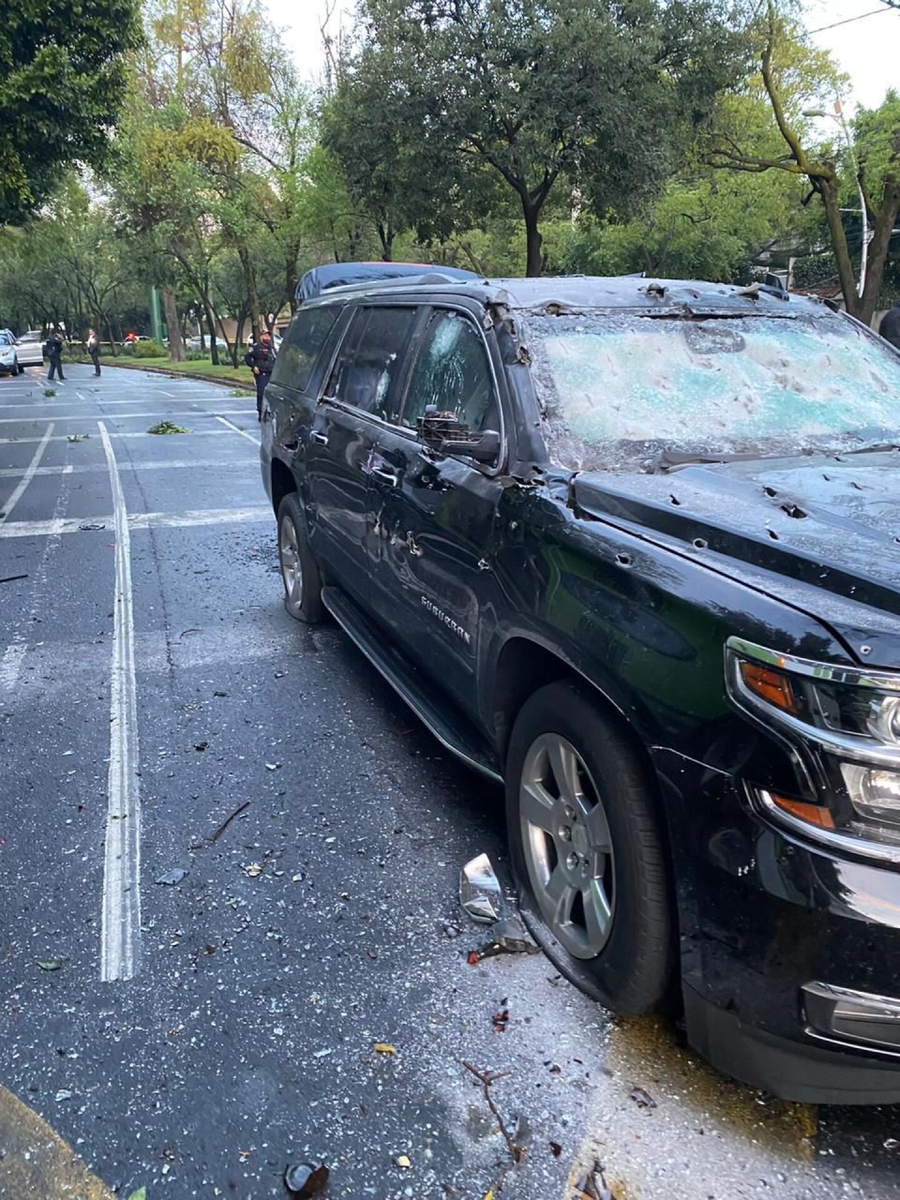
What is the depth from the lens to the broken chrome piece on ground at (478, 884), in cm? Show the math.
Edges: (468, 861), (491, 924)
True size across the line of sight ≈ 22.6 cm
Size in the image = √((491 - 468)² + (924 - 861)²) = 67 px
Focal length ≈ 950 px
Distance = focal length · true size / size in the image = 950 · 22.6 / 67 = 320.4 cm
